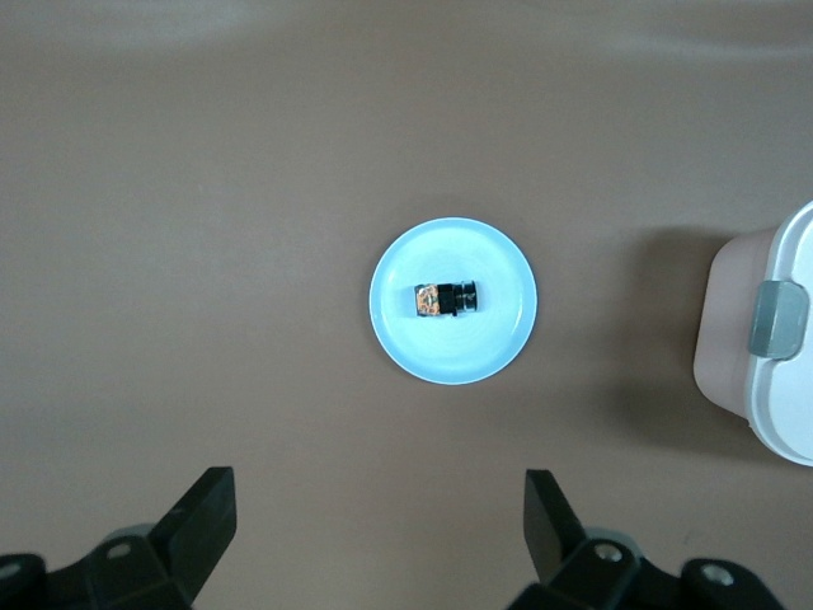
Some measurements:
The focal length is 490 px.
How wide should I open the fingers to get around the blue plate at pixel <445, 355>?
A. 186 mm B. 106 mm C. 34 mm D. 60 mm
A
Which is closest to the camera between the orange switch at pixel <445, 301> and the white box at pixel <781, 407>?
A. the white box B. the orange switch
A
